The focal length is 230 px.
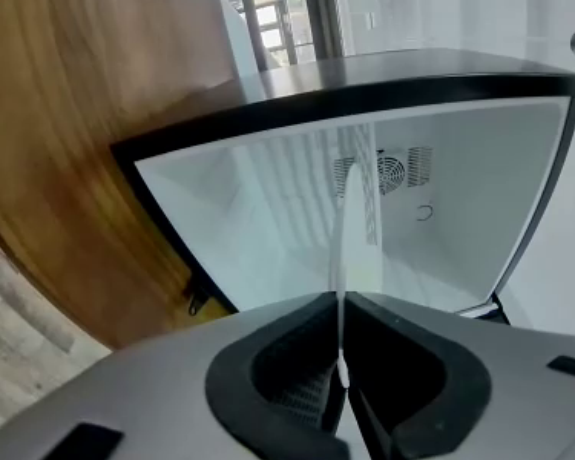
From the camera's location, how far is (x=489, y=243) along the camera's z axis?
1.019 feet

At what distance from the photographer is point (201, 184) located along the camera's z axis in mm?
286

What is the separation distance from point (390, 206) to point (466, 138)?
20.6 cm

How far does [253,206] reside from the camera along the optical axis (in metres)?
0.447

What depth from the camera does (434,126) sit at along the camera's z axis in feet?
1.069

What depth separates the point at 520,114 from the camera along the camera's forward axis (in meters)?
0.171

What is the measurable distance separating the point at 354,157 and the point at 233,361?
380mm

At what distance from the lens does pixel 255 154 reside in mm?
399

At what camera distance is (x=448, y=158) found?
35.0cm

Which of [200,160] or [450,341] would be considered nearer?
[450,341]

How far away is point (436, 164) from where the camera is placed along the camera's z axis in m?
0.376

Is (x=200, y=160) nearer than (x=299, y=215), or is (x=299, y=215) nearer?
(x=200, y=160)

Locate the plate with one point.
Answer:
(354, 236)

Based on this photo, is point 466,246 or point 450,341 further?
point 466,246

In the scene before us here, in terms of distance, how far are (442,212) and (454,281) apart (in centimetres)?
15.1

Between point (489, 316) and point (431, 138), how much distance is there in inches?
14.37

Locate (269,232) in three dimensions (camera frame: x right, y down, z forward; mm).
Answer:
(-39, 5, 503)

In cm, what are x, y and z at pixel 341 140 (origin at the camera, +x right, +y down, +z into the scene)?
(8.9, -15.2, 36.5)
